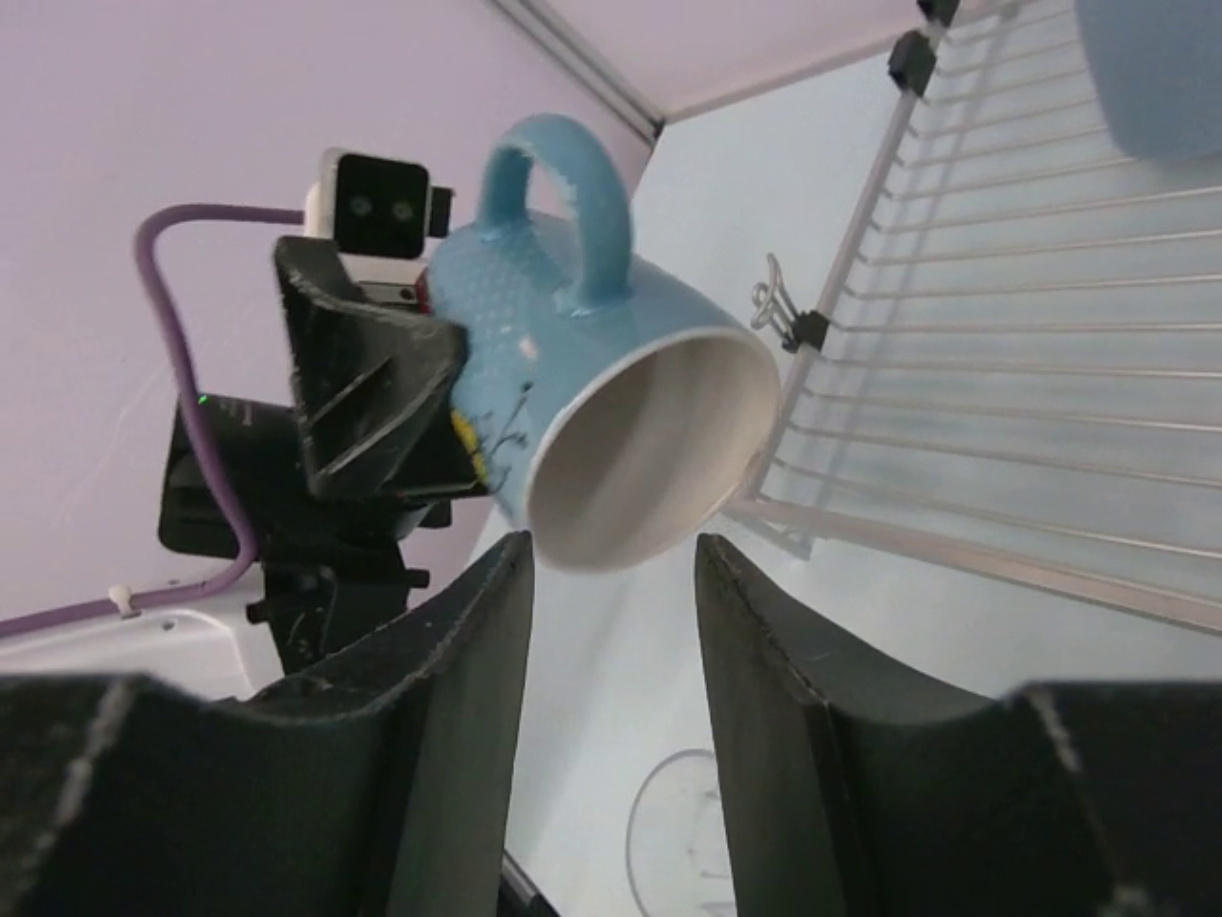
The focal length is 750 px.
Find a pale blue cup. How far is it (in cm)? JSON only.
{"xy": [617, 402], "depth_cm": 22.4}
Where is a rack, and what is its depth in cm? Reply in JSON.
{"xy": [1003, 415], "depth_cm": 40.5}
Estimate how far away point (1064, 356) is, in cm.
39.6
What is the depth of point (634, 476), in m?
0.23
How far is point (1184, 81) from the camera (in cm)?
31.5
